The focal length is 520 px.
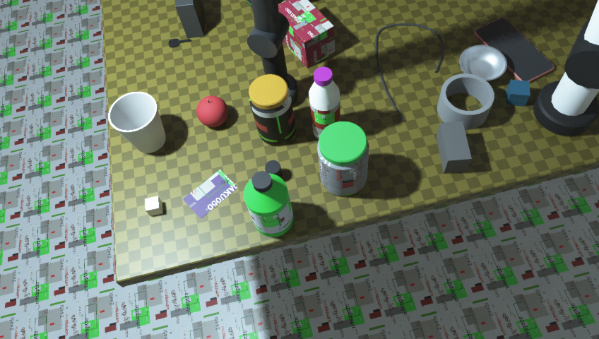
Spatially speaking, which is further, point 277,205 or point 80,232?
point 80,232

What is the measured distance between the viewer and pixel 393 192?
89.8cm

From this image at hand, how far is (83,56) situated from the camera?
2361mm

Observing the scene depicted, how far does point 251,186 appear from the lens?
0.791 metres

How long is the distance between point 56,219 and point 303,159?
1394mm

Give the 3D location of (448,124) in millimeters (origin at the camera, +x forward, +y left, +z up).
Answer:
(903, -261, 79)

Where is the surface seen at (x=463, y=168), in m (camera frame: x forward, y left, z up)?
(0.894, -0.285, 0.002)

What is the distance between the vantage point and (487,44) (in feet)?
3.379

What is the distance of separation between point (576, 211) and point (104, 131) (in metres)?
1.841

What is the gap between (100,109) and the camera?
7.221ft

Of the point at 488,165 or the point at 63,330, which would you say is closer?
the point at 488,165

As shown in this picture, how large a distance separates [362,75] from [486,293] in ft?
3.323

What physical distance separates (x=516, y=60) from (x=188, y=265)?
73.1 cm

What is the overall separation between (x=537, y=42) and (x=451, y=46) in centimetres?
16.8

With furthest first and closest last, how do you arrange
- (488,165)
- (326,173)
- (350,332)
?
(350,332) > (488,165) > (326,173)

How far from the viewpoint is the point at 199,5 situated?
110.4 centimetres

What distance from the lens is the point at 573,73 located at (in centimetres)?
81.1

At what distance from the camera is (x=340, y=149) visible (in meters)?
0.810

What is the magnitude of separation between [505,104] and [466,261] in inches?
35.81

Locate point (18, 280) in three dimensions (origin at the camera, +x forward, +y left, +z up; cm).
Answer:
(185.2, 100.9, -39.7)

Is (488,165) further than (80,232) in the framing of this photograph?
No

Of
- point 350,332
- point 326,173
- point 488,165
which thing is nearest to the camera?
point 326,173

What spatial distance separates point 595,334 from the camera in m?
1.600
